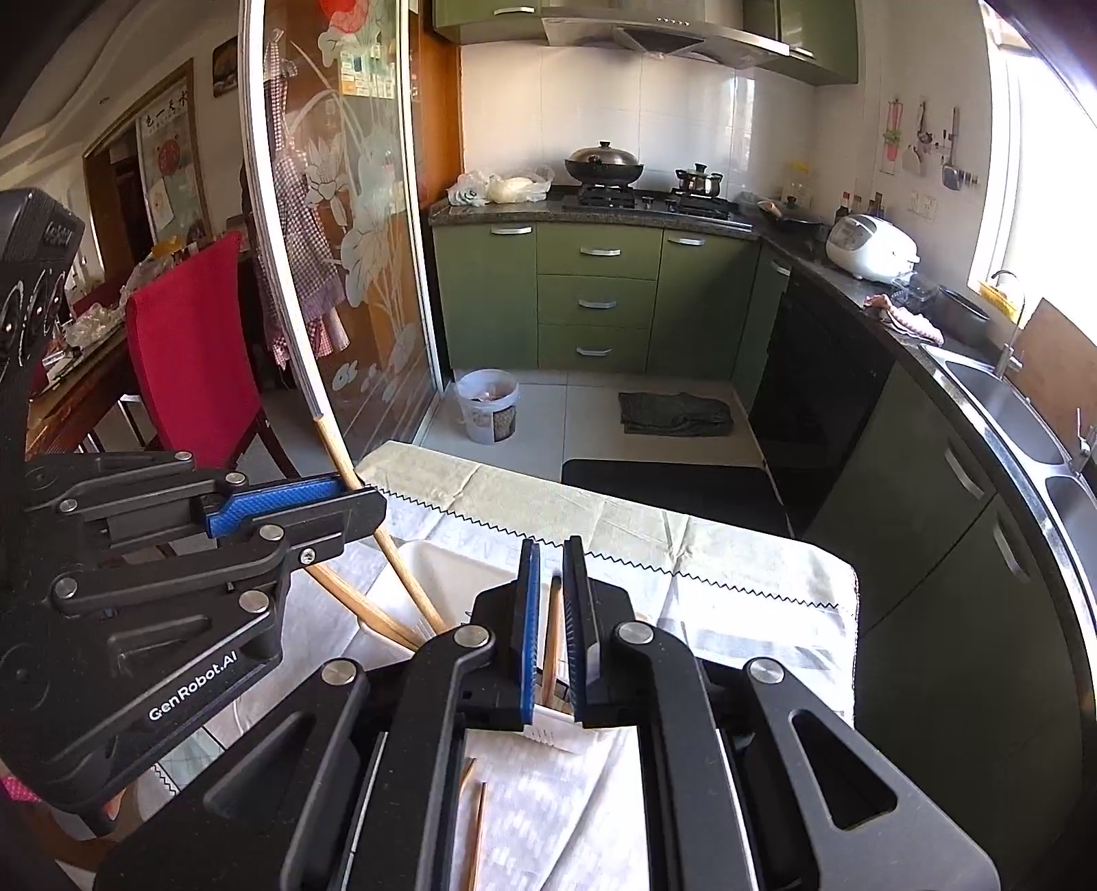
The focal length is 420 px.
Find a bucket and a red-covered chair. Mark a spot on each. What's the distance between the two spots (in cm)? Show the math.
Bucket: at (489, 405), depth: about 148.4 cm
Red-covered chair: at (193, 357), depth: about 73.2 cm
Gap across the image: about 64.9 cm
Depth gap = 148.4 - 73.2 = 75.2 cm
Total distance = sqrt(gap across the image^2 + depth gap^2) = sqrt(64.9^2 + 75.2^2) = 99.3 cm
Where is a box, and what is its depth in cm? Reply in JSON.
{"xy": [439, 569], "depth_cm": 22.8}
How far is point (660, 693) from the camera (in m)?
0.06
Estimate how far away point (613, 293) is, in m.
1.55
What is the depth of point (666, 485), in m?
1.43
